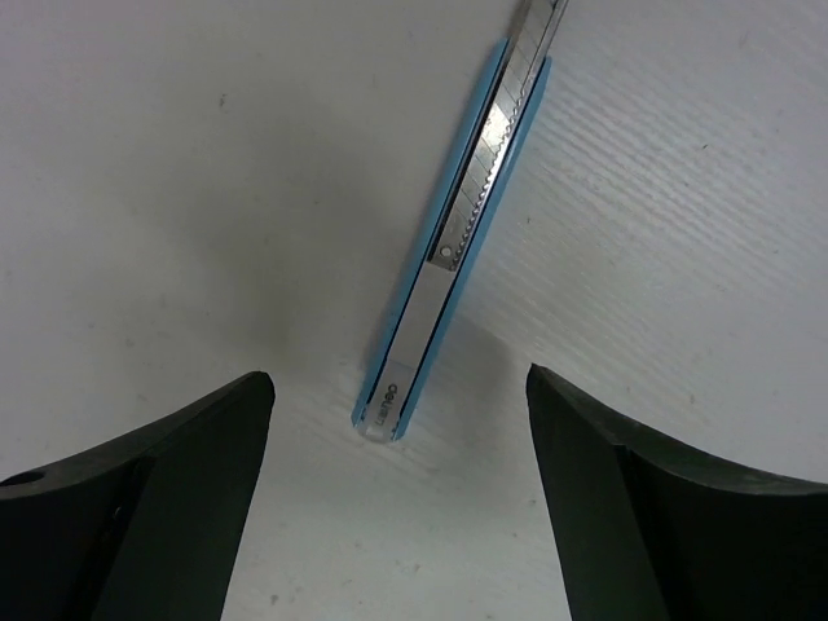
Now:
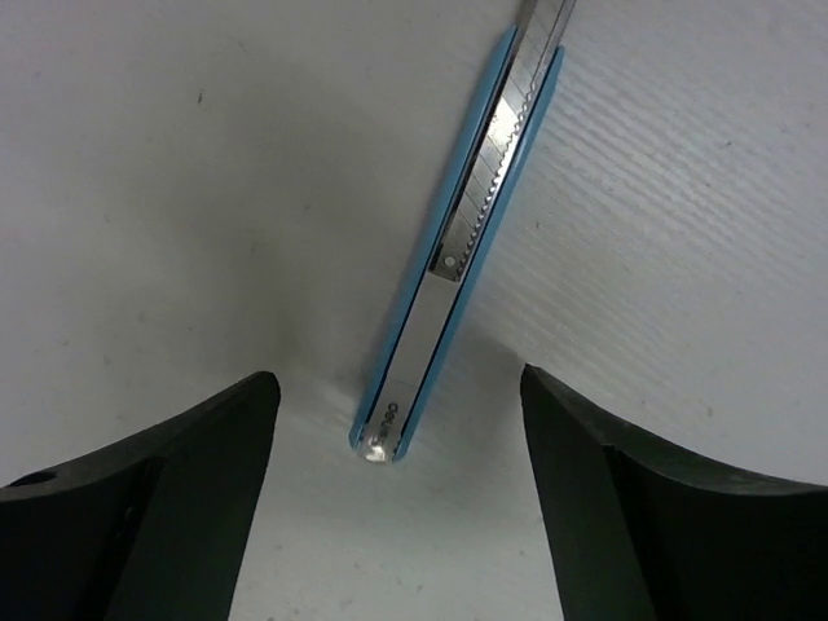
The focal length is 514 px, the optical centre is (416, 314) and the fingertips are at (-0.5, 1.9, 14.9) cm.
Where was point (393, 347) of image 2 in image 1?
[393, 331]
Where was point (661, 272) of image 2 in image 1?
[644, 265]
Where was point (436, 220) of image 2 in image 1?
[434, 215]
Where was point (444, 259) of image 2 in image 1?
[441, 250]
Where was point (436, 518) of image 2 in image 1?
[433, 498]
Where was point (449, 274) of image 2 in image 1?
[446, 264]
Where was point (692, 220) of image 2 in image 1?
[672, 217]
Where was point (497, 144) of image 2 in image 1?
[490, 145]
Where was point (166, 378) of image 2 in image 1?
[180, 363]
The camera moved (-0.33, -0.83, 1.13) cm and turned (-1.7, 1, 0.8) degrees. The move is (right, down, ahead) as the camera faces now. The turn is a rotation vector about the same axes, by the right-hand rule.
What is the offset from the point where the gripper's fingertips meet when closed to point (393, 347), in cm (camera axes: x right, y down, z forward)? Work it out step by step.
Match in image 1: (393, 331)
Lens distortion: small
With the camera's turn undone = (393, 331) rotated by (1.7, -1, -0.8) degrees = (384, 316)
Disparity in y = 316 - 347 = -31 px
Pixels from centre = 316 - 314 = 2 px
Depth = (focal length · move down - pixels from centre · move ahead) / disparity = (514 · (-0.83) - 2 · 1.13) / (-31) = (-426.62 - 2.26) / (-31) = -428.88 / (-31) = 13.8 cm
Right of the camera = (x - centre x) · depth / focal length = (393 - 416) · 13.8 / 514 = -0.6 cm
Down from the camera = (y - centre y) · depth / focal length = (347 - 314) · 13.8 / 514 = 0.9 cm
From the fingertips = (right, down, depth) - fingertips = (-0.6, 0.9, 13.8) - (-0.5, 1.9, 14.9) = (-0.1, -1.0, -1.1) cm
Between the fingers? maybe
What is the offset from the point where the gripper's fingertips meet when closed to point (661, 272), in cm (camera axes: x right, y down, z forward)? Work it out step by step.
Match in image 1: (644, 265)
Lens distortion: small
With the camera's turn undone = (644, 265) rotated by (1.7, -1, -0.8) degrees = (633, 247)
Disparity in x = 633 - 661 = -28 px
Pixels from centre = 633 - 416 = 217 px
Depth = (focal length · move right - pixels from centre · move ahead) / disparity = (514 · (-0.33) - 217 · 1.13) / (-28) = (-169.62 - 245.21) / (-28) = -414.83 / (-28) = 14.8 cm
Right of the camera = (x - centre x) · depth / focal length = (661 - 416) · 14.8 / 514 = 7.1 cm
Down from the camera = (y - centre y) · depth / focal length = (272 - 314) · 14.8 / 514 = -1.2 cm
From the fingertips = (right, down, depth) - fingertips = (7.1, -1.2, 14.8) - (-0.5, 1.9, 14.9) = (7.6, -3.1, -0.1) cm
Between the fingers? no
